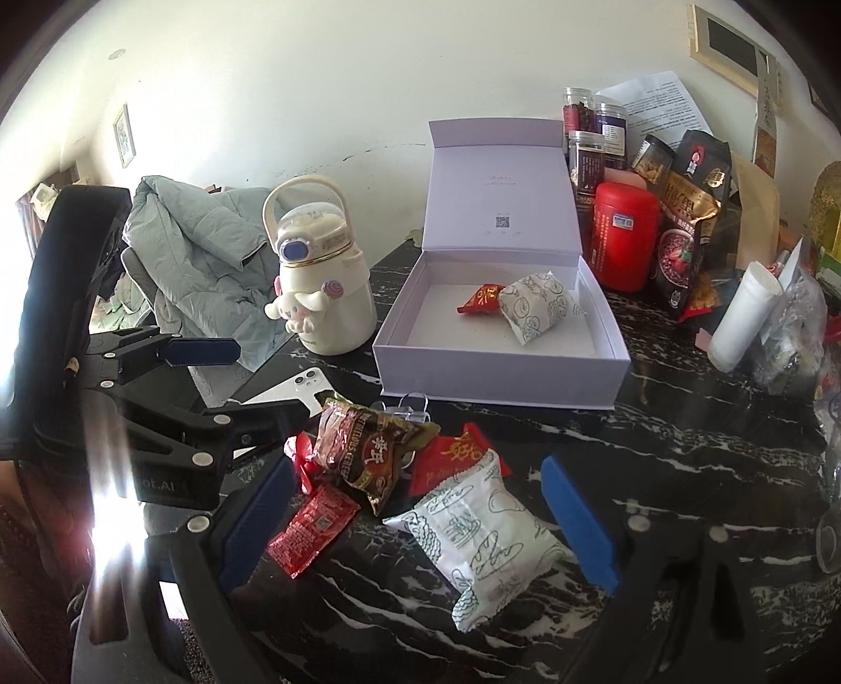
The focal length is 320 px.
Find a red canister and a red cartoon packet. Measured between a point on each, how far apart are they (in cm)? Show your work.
Red canister: at (626, 212), depth ≈ 33.3 cm
Red cartoon packet: at (445, 456), depth ≈ 22.1 cm
Gap in the image plane ≈ 37.5 cm
Depth gap = 33.3 − 22.1 = 11.2 cm
Straight-line distance = √(gap in the image plane² + depth gap²) = √(37.5² + 11.2²) = 39.1 cm
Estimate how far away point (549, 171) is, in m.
0.42
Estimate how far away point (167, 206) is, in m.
0.59
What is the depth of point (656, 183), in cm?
36.9
